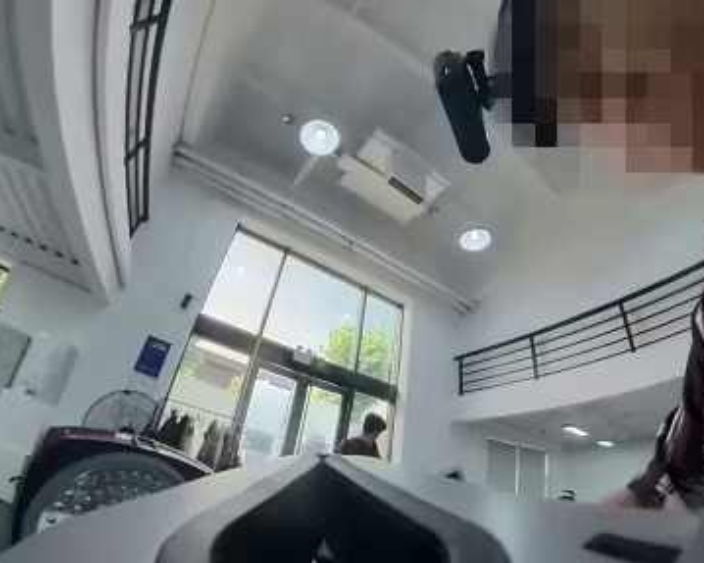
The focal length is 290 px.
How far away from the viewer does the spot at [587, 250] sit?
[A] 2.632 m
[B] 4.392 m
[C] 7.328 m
B
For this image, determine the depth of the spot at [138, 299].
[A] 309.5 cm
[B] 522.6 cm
A
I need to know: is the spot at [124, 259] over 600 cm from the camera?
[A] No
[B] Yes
A
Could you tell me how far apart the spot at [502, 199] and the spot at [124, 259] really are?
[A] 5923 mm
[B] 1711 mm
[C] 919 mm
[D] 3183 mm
A
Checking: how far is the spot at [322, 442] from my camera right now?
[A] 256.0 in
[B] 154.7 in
B
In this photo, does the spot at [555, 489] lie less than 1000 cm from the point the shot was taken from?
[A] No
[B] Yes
B
